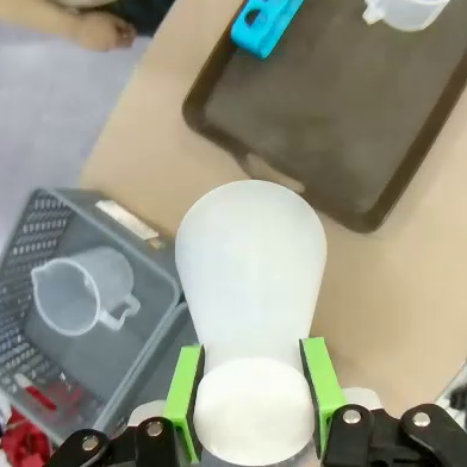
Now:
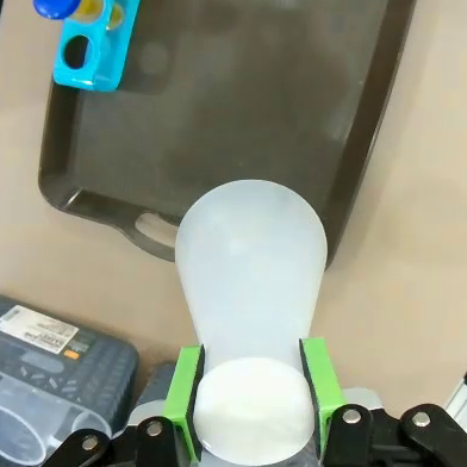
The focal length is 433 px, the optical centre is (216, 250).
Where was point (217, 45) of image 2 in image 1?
[342, 54]
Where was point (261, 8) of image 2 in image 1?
[377, 39]
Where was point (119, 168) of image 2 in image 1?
[245, 115]
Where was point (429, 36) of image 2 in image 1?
out of view
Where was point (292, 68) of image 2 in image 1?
[388, 84]
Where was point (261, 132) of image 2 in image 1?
[355, 120]
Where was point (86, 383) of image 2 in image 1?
[165, 263]
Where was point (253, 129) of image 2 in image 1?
[350, 116]
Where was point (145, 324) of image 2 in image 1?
hidden
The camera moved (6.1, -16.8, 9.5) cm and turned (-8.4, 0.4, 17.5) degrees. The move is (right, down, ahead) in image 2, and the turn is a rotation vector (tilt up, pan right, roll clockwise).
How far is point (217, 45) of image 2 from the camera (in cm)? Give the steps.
In image 1: (342, 54)
Lens distortion: too large to triangulate
Depth by eye ≈ 34.7 cm
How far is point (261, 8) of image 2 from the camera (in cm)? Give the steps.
In image 1: (377, 39)
Lens distortion: too large to triangulate
Depth by eye ≈ 33.0 cm
